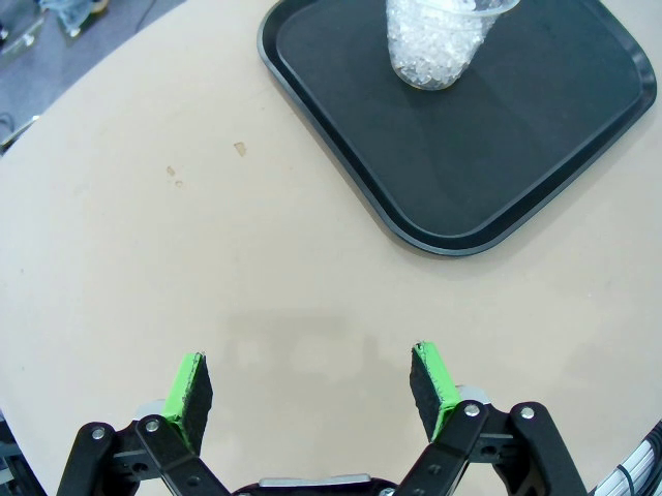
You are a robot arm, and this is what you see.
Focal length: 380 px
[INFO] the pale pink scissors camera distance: no pale pink scissors in this image
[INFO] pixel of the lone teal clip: no lone teal clip visible
